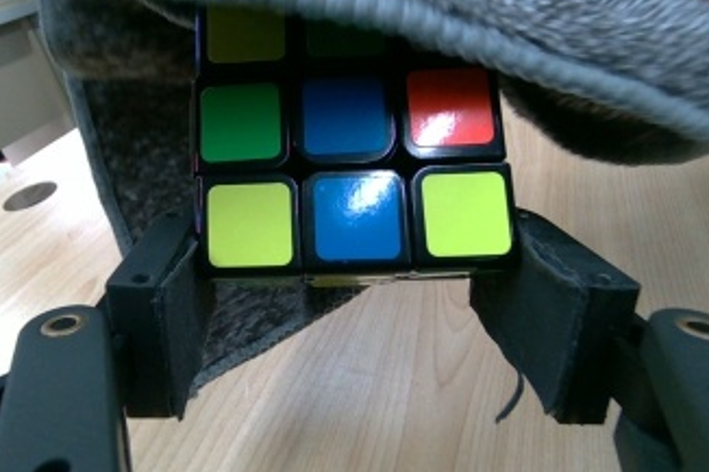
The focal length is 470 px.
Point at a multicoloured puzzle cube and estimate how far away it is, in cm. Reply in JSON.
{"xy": [353, 179], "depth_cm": 8.5}
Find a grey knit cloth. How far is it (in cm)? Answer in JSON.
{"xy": [625, 64], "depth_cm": 8.6}
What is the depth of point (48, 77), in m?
1.707
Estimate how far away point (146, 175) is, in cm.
15.4
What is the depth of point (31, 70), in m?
1.653
